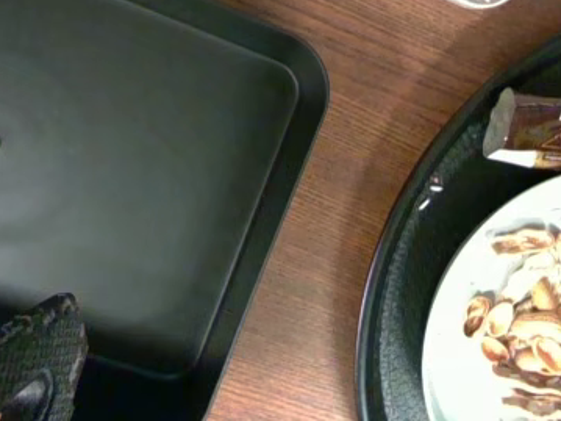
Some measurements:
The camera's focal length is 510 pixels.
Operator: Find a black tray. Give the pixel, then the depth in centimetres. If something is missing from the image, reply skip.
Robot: [67, 171], 24 centimetres
